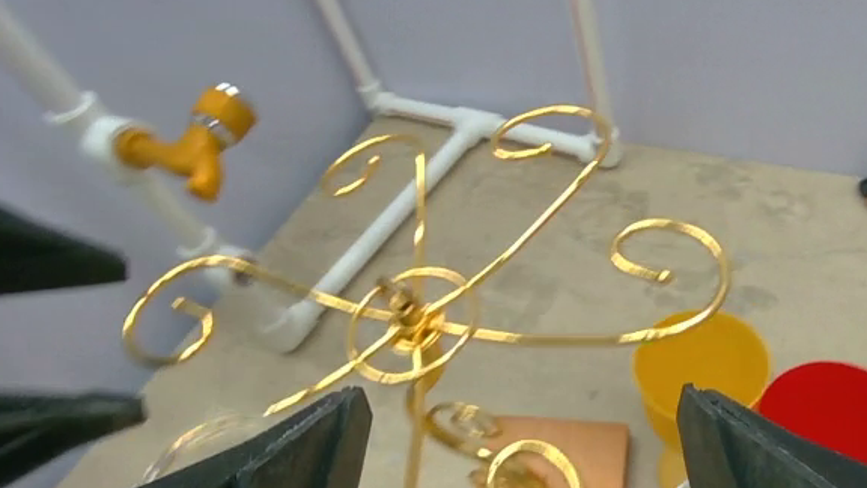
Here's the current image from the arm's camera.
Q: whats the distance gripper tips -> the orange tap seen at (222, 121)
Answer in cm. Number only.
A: 37.9
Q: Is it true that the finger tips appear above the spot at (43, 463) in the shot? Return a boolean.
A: true
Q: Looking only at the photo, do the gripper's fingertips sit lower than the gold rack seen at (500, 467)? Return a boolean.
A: false
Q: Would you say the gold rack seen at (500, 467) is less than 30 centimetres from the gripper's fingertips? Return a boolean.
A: false
